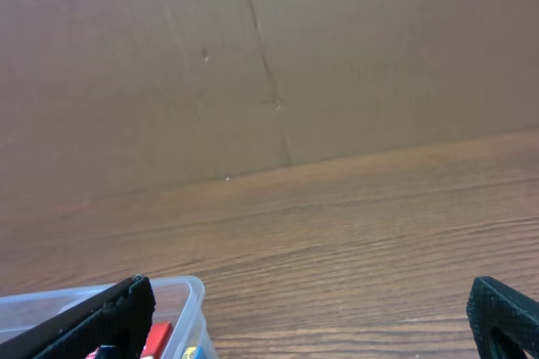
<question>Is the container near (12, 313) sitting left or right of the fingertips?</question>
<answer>Left</answer>
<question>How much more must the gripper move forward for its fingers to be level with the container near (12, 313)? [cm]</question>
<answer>12.7 cm</answer>
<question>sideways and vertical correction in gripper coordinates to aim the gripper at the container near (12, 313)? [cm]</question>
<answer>24.5 cm to the left, 14.8 cm down</answer>
